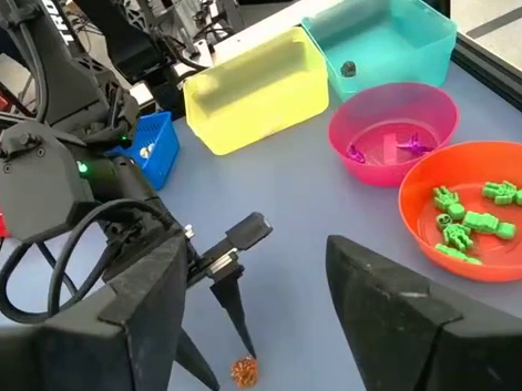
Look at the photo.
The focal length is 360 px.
Which border of the image, right or left, is nearer to the orange bowl at (x=469, y=164)?
Right
Scanning the photo from its left edge to its right, does the centre come before or after the orange bowl at (x=469, y=164)?
Before
